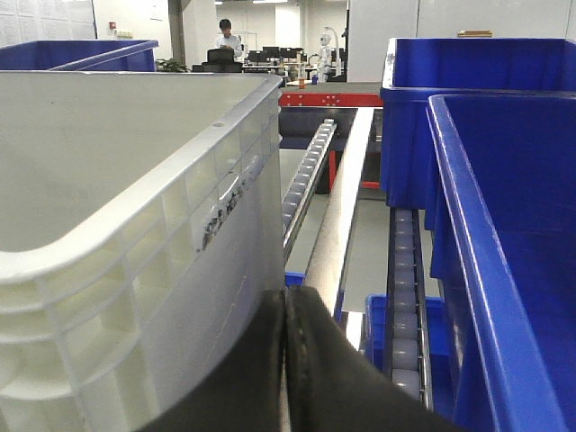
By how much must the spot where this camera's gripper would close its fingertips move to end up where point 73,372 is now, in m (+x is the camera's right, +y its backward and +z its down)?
(-0.066, -0.019, 0.022)

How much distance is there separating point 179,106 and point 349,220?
0.259 metres

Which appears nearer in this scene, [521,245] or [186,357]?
[186,357]

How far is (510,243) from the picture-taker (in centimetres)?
53.6

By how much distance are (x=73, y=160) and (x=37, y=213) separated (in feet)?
0.280

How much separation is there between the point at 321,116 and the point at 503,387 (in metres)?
0.940

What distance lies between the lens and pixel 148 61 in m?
1.081

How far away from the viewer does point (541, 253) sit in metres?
0.516

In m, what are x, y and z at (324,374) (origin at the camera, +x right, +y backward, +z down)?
(0.006, -0.078, 0.030)

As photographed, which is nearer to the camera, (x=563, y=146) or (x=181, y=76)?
(x=181, y=76)

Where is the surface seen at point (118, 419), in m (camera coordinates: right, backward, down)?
(-0.059, -0.158, 0.076)

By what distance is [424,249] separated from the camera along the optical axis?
1.860 feet

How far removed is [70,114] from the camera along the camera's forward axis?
40.7 centimetres

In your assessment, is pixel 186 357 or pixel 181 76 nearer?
pixel 186 357

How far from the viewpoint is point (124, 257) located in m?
0.157

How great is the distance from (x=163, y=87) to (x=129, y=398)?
0.276 meters

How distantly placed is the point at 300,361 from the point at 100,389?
0.300 feet

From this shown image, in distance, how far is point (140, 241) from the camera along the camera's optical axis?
17.0 centimetres

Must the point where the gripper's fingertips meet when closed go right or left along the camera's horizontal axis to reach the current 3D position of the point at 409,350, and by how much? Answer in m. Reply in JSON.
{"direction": "right", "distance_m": 0.111}

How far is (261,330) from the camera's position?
0.093 m

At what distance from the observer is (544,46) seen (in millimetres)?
865

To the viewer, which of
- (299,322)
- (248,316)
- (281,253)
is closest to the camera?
(299,322)

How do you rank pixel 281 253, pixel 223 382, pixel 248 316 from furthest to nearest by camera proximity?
pixel 281 253 > pixel 248 316 > pixel 223 382

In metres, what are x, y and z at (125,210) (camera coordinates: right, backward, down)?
(-0.057, -0.157, 0.003)

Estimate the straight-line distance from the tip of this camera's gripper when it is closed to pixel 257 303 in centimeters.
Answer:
24.6

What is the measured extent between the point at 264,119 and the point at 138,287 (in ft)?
0.550

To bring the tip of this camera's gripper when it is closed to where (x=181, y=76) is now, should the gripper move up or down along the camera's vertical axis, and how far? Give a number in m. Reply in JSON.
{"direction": "up", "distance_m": 0.135}
